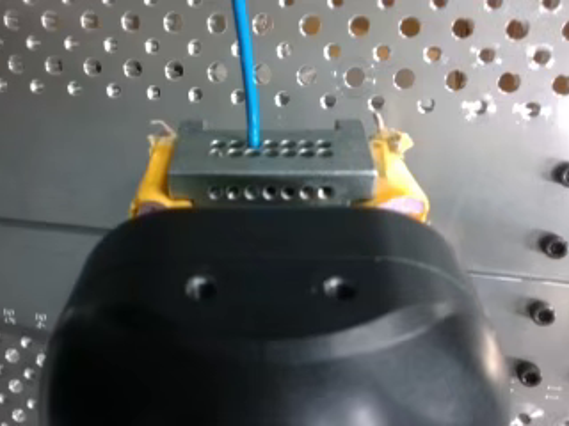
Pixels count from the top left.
Let me know the depth of the spot at 25,23. Answer: about 0.244 m
how far is it the spot at 25,23 to the spot at 301,102 Answer: about 0.135 m
How far off is the spot at 564,134 from whoever took this picture? Answer: about 0.220 m
Please tell me the depth of the spot at 568,297 as seen from the camera. Answer: about 0.236 m
Which lies at a shorter distance from the camera: the spot at 294,217 or the spot at 182,55? Answer: the spot at 294,217
distance camera the spot at 301,102 Answer: about 0.233 m
